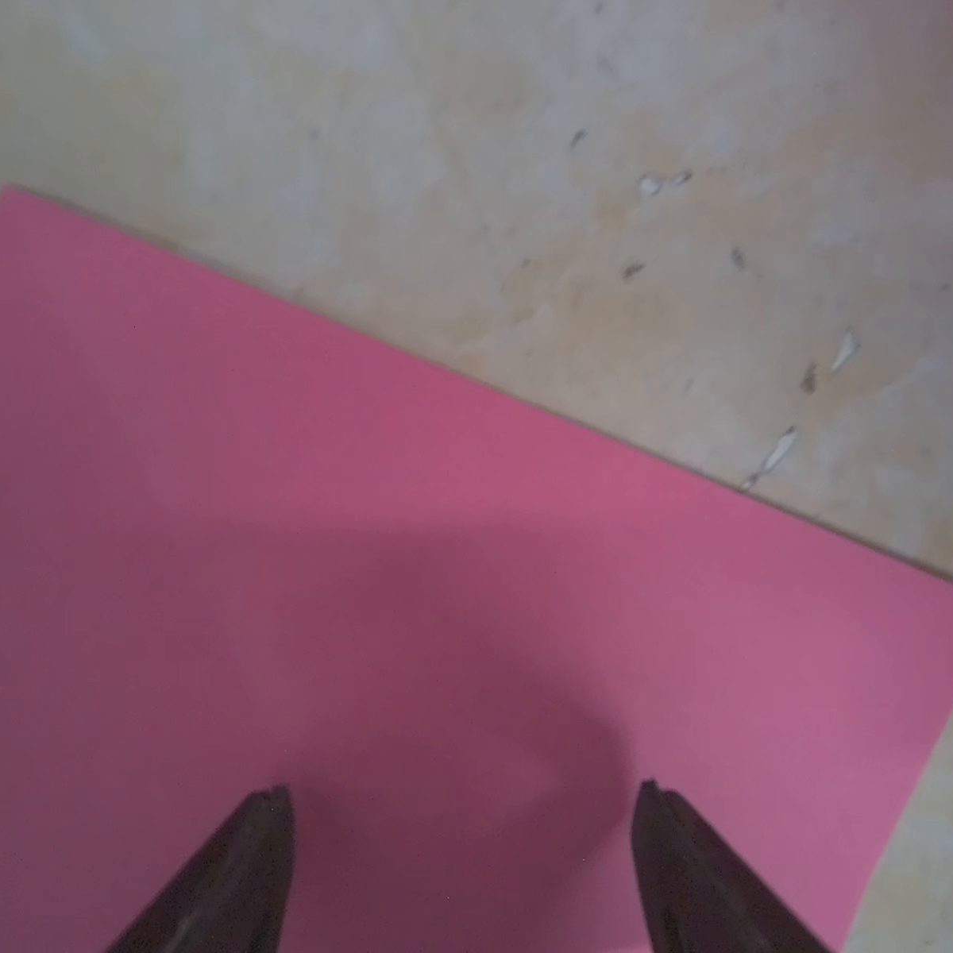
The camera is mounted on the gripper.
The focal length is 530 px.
Q1. To point my fingers straight at the pink sheet at pixel (248, 557), up or down in my image?
A1. up

Q2. How big is the sideways gap from the hand to the pink sheet at pixel (248, 557), and which way? Answer in cm. Positive means right.
A2. -3.2

Q3. How far ahead of your fingertips is the pink sheet at pixel (248, 557), counting only the way the gripper faces? Answer in cm.
A3. 1.3

